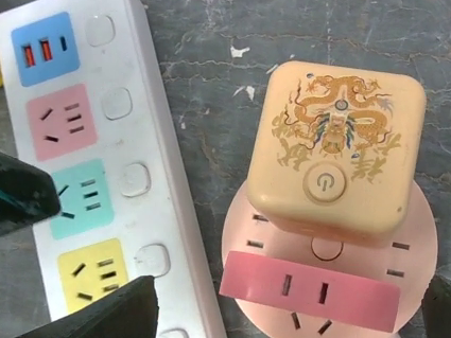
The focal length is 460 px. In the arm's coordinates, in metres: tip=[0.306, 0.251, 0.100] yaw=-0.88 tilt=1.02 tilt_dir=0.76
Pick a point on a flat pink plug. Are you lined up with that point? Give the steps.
Flat pink plug: at (315, 290)
Spot straight below the gripper: (291, 285)
Offset right in the image ~ 0.008 m
Offset up in the image ~ -0.003 m
Image right, in the arm's axes = (cos(yaw), sin(yaw)) = (cos(-0.88), sin(-0.88)) = (0.637, -0.771)
Image up, in the arm's axes = (-sin(yaw), cos(yaw)) = (0.771, 0.637)
Move = offset right * image right + offset up * image up = 0.008 * (0.637, -0.771) + (-0.003) * (0.771, 0.637) = (0.003, -0.008) m
New position = tip + move = (0.306, 0.251) + (0.003, -0.008) = (0.309, 0.243) m
Length of the move = sqrt(0.003**2 + (-0.008)**2) = 0.009 m
Lined up (within 0.02 m)? 0.009 < 0.02, so yes
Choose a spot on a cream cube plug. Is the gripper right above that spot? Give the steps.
Cream cube plug: at (337, 146)
Spot straight below the gripper: (291, 285)
Offset right in the image ~ 0.016 m
Offset up in the image ~ 0.046 m
Image right, in the arm's axes = (cos(yaw), sin(yaw)) = (cos(-0.88), sin(-0.88)) = (0.637, -0.771)
Image up, in the arm's axes = (-sin(yaw), cos(yaw)) = (0.771, 0.637)
Move = offset right * image right + offset up * image up = 0.016 * (0.637, -0.771) + 0.046 * (0.771, 0.637) = (0.046, 0.017) m
New position = tip + move = (0.306, 0.251) + (0.046, 0.017) = (0.352, 0.268) m
Length of the move = sqrt(0.046**2 + 0.017**2) = 0.049 m
Lined up (within 0.02 m)? 0.049 >= 0.02, so no
